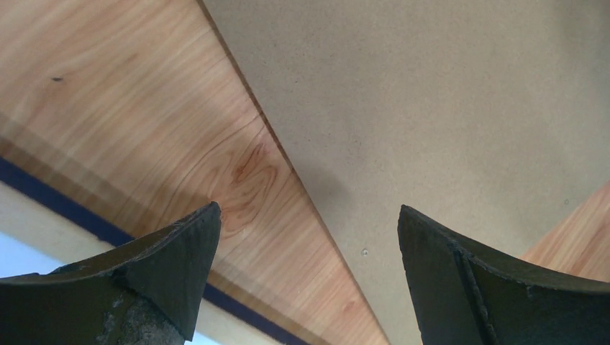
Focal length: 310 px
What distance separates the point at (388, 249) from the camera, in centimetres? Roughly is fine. 20 centimeters
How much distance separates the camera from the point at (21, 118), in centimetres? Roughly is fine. 12 centimeters
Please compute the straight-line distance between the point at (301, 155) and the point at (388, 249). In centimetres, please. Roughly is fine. 9 centimeters
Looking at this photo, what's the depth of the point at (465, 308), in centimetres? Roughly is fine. 9 centimeters
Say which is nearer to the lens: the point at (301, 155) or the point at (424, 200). the point at (301, 155)
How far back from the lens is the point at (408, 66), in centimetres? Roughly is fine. 18 centimeters
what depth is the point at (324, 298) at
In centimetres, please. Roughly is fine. 19 centimeters
